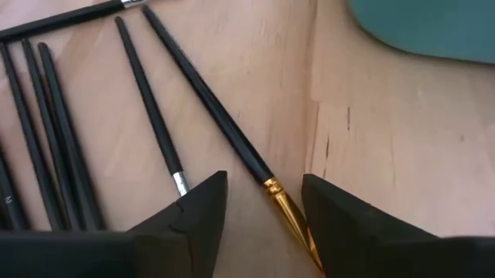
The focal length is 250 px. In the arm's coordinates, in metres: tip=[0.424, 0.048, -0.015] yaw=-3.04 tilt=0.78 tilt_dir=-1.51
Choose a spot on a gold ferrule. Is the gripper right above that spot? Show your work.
Gold ferrule: pixel (295, 218)
Going straight down, the gripper lands at: (269, 183)
Error right in the picture ≈ 0.008 m
Error up in the picture ≈ -0.016 m
Picture right, in the arm's axes = (cos(yaw), sin(yaw)) = (cos(-3.04), sin(-3.04)) = (-0.995, -0.101)
Picture up, in the arm's axes = (-sin(yaw), cos(yaw)) = (0.101, -0.995)
Move = error right × picture right + error up × picture up = 0.008 × (-0.995, -0.101) + (-0.016) × (0.101, -0.995) = (-0.010, 0.015) m
Goal = tip + move = (0.424, 0.048) + (-0.010, 0.015) = (0.414, 0.063) m
Length of the move = √((-0.010)² + 0.015²) = 0.018 m
Lined up (within 0.02 m)? 0.018 < 0.02, so yes
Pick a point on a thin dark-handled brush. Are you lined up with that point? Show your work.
Thin dark-handled brush: pixel (162, 134)
Going straight down, the gripper lands at: (269, 183)
Error right in the picture ≈ -0.048 m
Error up in the picture ≈ 0.020 m
Picture right, in the arm's axes = (cos(yaw), sin(yaw)) = (cos(-3.04), sin(-3.04)) = (-0.995, -0.101)
Picture up, in the arm's axes = (-sin(yaw), cos(yaw)) = (0.101, -0.995)
Move = error right × picture right + error up × picture up = -0.048 × (-0.995, -0.101) + 0.020 × (0.101, -0.995) = (0.050, -0.015) m
Goal = tip + move = (0.424, 0.048) + (0.050, -0.015) = (0.474, 0.033) m
Length of the move = √(0.050² + (-0.015)²) = 0.052 m
Lined up (within 0.02 m)? 0.052 ≥ 0.02, so no
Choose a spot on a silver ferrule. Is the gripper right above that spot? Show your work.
Silver ferrule: pixel (179, 178)
Going straight down, the gripper lands at: (269, 183)
Error right in the picture ≈ -0.038 m
Error up in the picture ≈ 0.000 m
Picture right, in the arm's axes = (cos(yaw), sin(yaw)) = (cos(-3.04), sin(-3.04)) = (-0.995, -0.101)
Picture up, in the arm's axes = (-sin(yaw), cos(yaw)) = (0.101, -0.995)
Move = error right × picture right + error up × picture up = -0.038 × (-0.995, -0.101) + 0.000 × (0.101, -0.995) = (0.038, 0.004) m
Goal = tip + move = (0.424, 0.048) + (0.038, 0.004) = (0.462, 0.052) m
Length of the move = √(0.038² + 0.004²) = 0.038 m
Lined up (within 0.02 m)? 0.038 ≥ 0.02, so no
